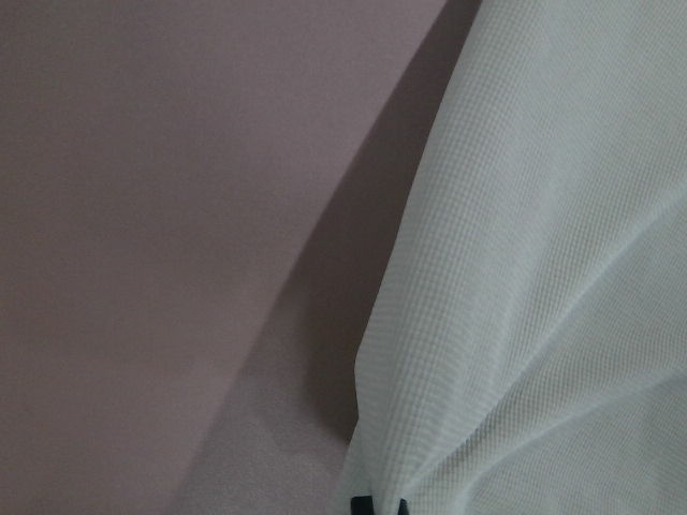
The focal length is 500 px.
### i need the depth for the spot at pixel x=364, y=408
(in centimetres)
roughly 16.9cm

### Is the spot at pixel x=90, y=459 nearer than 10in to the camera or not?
yes

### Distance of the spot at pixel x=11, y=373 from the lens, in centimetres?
roughly 17.1cm

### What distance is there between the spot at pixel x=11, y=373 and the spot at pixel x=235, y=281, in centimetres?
roughly 8.2cm

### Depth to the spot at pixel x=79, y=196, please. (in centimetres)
roughly 17.2cm

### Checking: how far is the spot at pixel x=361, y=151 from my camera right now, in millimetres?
roughly 196mm

